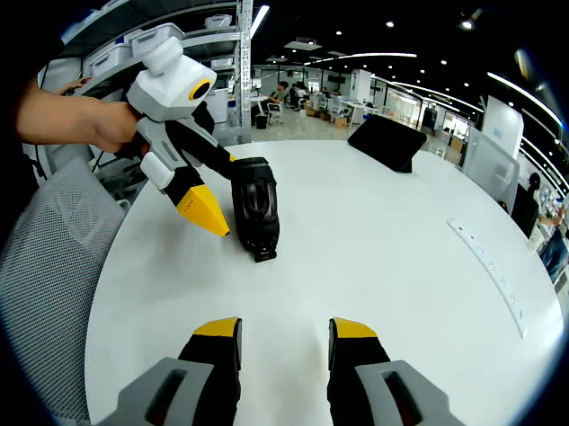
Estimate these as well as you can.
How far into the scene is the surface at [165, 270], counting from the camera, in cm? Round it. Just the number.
17

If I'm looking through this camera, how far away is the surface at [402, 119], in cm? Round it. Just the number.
435

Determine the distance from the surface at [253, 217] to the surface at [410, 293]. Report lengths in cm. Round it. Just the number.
18

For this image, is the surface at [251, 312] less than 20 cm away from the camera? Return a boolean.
True

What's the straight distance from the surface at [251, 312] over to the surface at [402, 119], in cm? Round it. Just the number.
619

